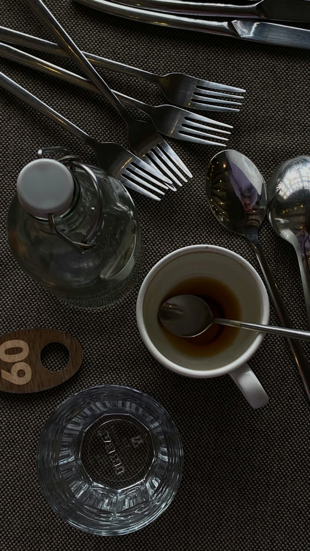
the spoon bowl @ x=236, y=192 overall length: 6.5 centimeters
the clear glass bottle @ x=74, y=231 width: 7.5 centimeters
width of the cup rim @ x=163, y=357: 8.1 centimeters
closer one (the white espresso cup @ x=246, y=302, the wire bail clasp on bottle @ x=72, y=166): The wire bail clasp on bottle
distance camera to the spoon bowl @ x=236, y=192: 49.8 centimeters
